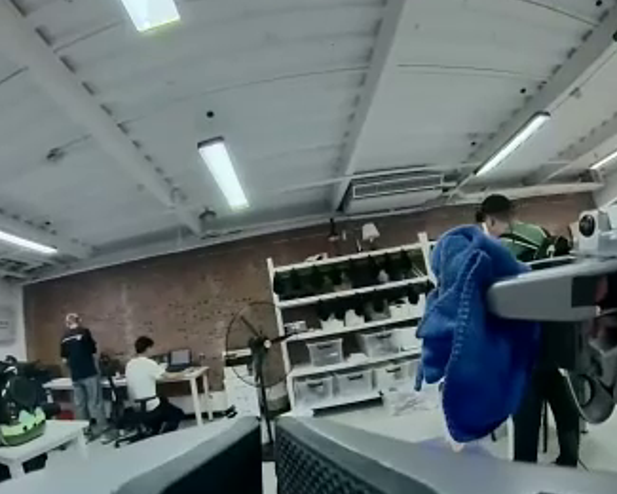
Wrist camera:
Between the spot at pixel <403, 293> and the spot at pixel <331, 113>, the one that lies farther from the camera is the spot at pixel <403, 293>.
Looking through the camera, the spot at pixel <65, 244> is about 3.4 m away.
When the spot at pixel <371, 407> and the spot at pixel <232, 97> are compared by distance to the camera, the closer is the spot at pixel <232, 97>.
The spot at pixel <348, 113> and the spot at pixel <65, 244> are 4.2 m apart.
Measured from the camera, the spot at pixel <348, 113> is 2.6 m away.
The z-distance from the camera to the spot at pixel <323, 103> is 2.4 m.
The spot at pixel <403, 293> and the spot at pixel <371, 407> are 1.5 m apart.
